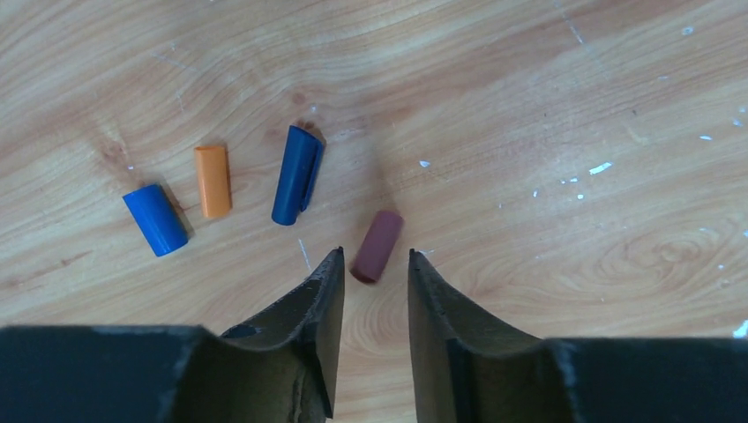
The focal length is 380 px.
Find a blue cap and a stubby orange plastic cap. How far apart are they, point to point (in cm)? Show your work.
Blue cap: at (146, 202), depth ≈ 16.7 cm
Stubby orange plastic cap: at (211, 165), depth ≈ 16.1 cm
Difference across the image ≈ 3.5 cm
Depth difference = 16.7 - 16.1 = 0.6 cm
Distance = sqrt(difference across the image^2 + depth difference^2) = sqrt(3.5^2 + 0.6^2) = 3.6 cm
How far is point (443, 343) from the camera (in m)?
0.07
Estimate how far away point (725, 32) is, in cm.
13.3
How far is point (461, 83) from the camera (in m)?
0.15
